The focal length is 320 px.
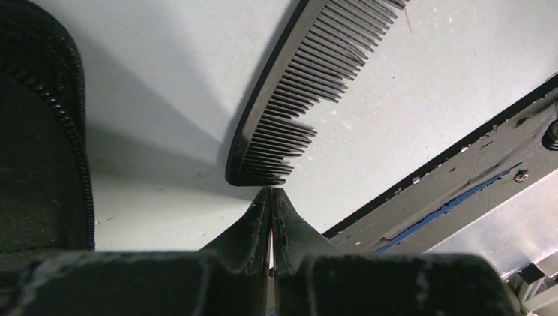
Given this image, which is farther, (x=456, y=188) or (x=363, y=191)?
(x=456, y=188)

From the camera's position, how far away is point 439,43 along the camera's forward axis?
0.126 m

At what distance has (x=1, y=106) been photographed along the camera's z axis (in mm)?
73

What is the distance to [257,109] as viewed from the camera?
11.3cm

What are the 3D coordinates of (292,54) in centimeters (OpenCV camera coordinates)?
(0.4, -3.3, 10.3)

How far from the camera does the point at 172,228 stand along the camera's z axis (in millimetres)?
143

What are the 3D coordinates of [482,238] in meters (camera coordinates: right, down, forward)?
(0.206, 0.081, 0.328)

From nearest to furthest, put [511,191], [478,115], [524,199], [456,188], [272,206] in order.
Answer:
[272,206] → [478,115] → [456,188] → [511,191] → [524,199]

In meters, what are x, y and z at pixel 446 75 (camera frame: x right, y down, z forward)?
(0.073, -0.036, 0.141)

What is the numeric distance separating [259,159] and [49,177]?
7.1 centimetres

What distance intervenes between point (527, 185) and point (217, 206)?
0.843 ft

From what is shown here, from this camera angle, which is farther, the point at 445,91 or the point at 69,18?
the point at 445,91

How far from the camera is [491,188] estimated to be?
23.9 centimetres

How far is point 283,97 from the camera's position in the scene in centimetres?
11.5

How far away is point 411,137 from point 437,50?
0.159 ft

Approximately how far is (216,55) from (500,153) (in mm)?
200

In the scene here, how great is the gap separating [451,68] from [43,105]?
5.75 inches

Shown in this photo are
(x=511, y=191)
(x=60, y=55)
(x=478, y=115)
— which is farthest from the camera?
(x=511, y=191)

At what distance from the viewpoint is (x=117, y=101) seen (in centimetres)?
9.3

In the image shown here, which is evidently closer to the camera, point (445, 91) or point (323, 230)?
point (445, 91)

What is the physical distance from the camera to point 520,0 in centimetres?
12.6

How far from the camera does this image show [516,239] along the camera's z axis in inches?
15.40

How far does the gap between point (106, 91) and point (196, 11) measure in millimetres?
34
